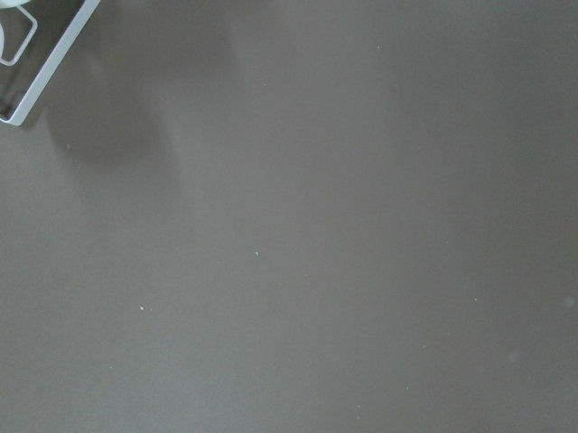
Is the spot at pixel (465,92) in excess of 830 mm from the lens? Answer yes or no.
no
Give the depth of the spot at pixel (559,76) relative to the camera. (Unit: mm) Number only.
348
how far between the spot at pixel (465,92) and the spot at pixel (559,76)
(Unit: mm) Number only.
79
Range to the spot at pixel (12,303) in mm? Number only.
363
